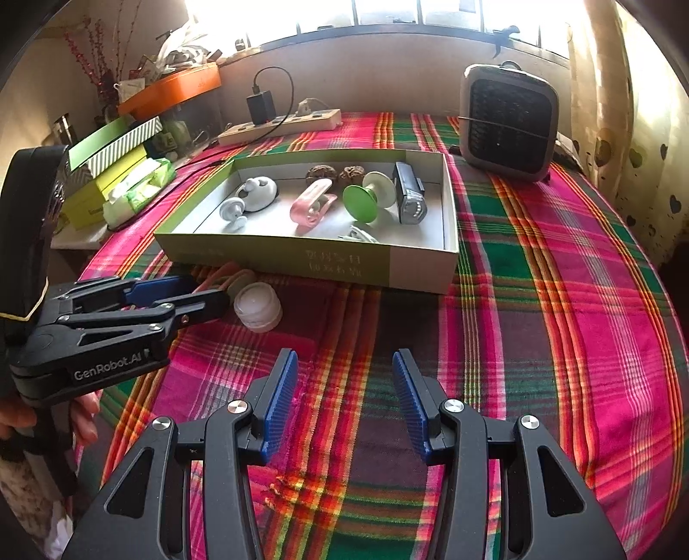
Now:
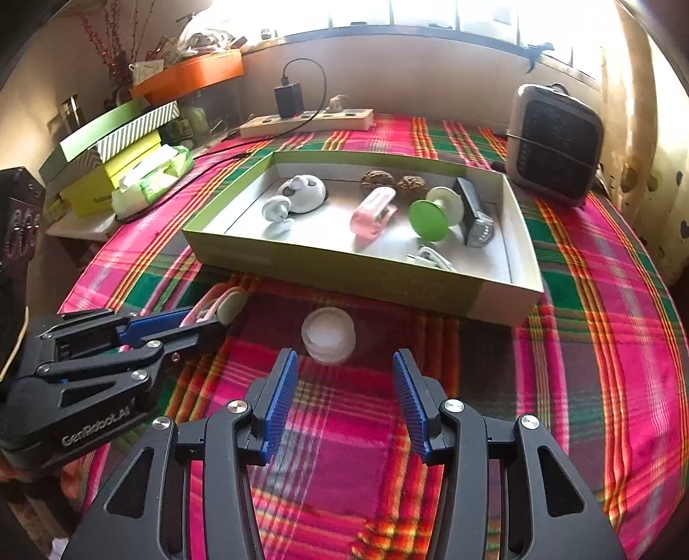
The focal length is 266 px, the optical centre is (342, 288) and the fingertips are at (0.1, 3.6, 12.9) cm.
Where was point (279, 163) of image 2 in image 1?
[241, 168]
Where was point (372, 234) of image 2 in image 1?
[311, 222]
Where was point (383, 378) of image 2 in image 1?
[305, 343]
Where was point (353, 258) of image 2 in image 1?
[286, 241]
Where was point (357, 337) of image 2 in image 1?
[283, 308]
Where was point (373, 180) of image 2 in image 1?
[315, 174]
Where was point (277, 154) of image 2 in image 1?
[239, 160]
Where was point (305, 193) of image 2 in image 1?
[257, 193]
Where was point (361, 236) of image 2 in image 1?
[301, 224]
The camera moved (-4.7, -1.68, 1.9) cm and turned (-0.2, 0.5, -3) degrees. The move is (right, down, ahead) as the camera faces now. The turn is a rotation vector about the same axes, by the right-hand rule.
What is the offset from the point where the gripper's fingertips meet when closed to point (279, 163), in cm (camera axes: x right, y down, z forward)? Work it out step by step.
Same point in image 1: (241, 168)
Lens distortion: too large to triangulate
Depth ≈ 26.0 cm
Right of the camera ≈ -6.8 cm
Down from the camera ≈ -13.6 cm
From the fingertips = (right, down, depth) − fingertips = (-6.8, -13.6, 26.0) − (0.1, 3.6, 12.9) = (-6.9, -17.2, 13.1) cm
Is that point where the fingertips would close? no
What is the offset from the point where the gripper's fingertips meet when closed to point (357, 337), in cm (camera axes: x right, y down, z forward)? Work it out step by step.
Same point in image 1: (283, 308)
Lens distortion: small
With the camera's turn undone = (283, 308) rotated by (0.2, -0.5, 3) degrees = (280, 304)
Parallax in x = 280 − 357 = -77 px
Pixels from centre = 280 − 342 = -62 px
Depth = (focal length × move right − pixels from centre × move ahead) / parallax = (266 × (-4.7) − (-62) × 1.9) / (-77) = (-1250.2 − (-117.8)) / (-77) = -1132.4 / (-77) = 14.7 cm
Right of the camera = (x − centre x) × depth / focal length = (357 − 342) × 14.7 / 266 = 0.8 cm
Down from the camera = (y − centre y) × depth / focal length = (337 − 288) × 14.7 / 266 = 2.7 cm
From the fingertips = (right, down, depth) − fingertips = (0.8, 2.7, 14.7) − (0.1, 3.6, 12.9) = (0.7, -0.9, 1.8) cm
Is that point where the fingertips would close? no
